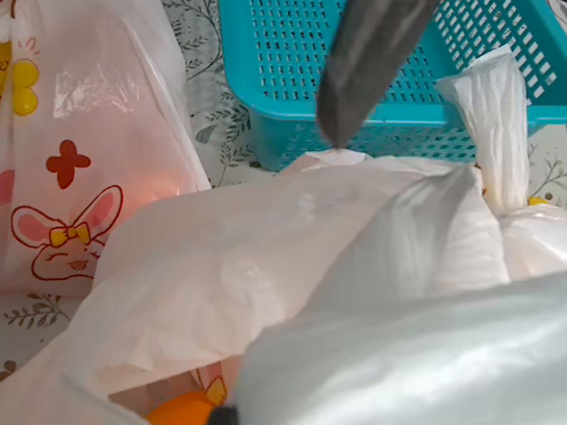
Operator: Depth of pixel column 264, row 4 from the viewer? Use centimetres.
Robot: About 57 centimetres.
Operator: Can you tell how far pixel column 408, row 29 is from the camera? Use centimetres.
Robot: Somewhere near 10 centimetres.
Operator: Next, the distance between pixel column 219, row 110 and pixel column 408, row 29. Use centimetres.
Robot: Somewhere around 40 centimetres.
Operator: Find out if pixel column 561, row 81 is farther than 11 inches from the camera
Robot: Yes
